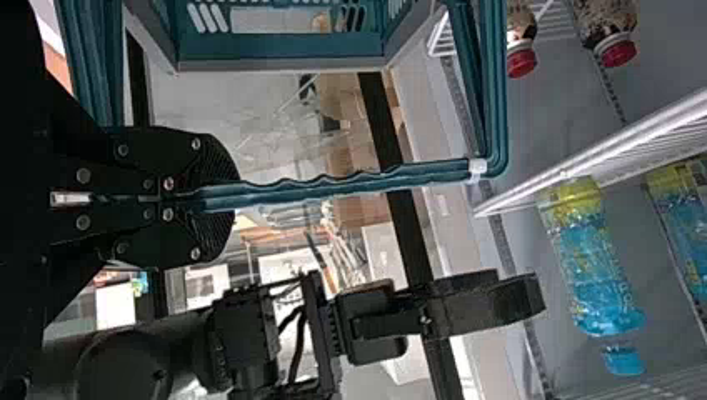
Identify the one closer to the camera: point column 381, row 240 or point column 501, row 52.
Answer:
point column 501, row 52
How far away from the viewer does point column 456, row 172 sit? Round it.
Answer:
21 cm
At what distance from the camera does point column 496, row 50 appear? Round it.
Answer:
21 cm
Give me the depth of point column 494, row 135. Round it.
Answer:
22 cm
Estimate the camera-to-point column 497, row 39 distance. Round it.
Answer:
21 cm
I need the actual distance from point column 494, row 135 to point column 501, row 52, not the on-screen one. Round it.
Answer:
5 cm
